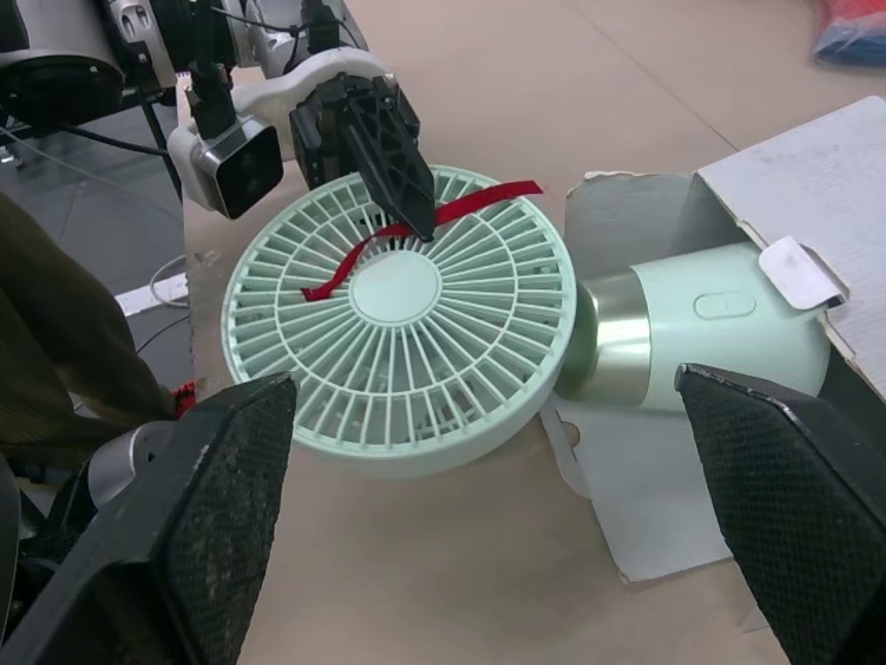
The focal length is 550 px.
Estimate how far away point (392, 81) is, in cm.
27.4
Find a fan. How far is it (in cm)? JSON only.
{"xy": [429, 356], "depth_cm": 21.2}
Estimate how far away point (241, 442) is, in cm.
7.5
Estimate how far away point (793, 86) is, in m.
0.405
